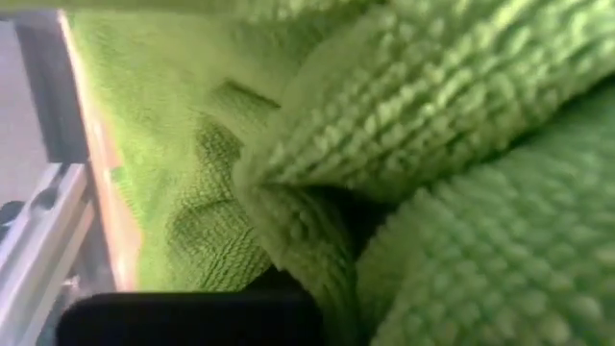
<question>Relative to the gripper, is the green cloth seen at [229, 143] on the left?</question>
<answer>Yes</answer>
